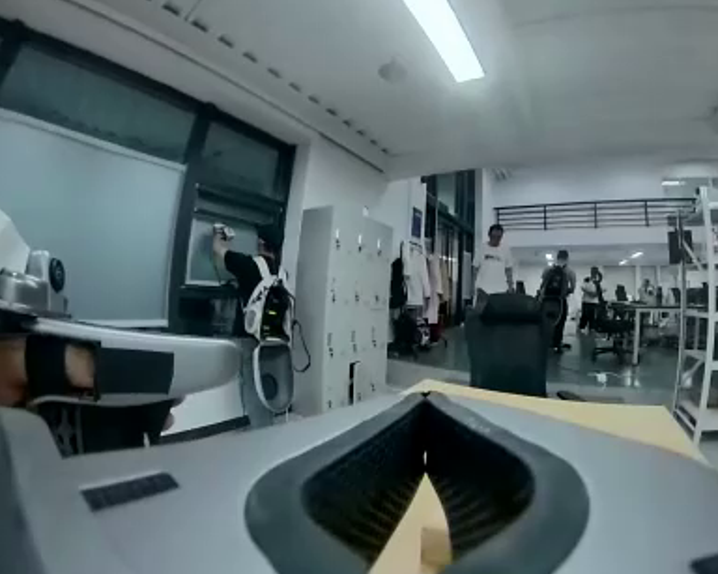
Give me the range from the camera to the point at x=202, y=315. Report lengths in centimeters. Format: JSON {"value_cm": 227.6}
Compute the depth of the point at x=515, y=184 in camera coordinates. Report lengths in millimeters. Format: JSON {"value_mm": 4222}
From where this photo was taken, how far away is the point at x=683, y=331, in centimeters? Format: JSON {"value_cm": 143.4}
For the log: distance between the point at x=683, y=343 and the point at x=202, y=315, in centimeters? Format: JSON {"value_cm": 403.6}
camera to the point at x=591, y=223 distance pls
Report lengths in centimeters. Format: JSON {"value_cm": 337.4}
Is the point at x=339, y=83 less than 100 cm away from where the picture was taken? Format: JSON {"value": false}
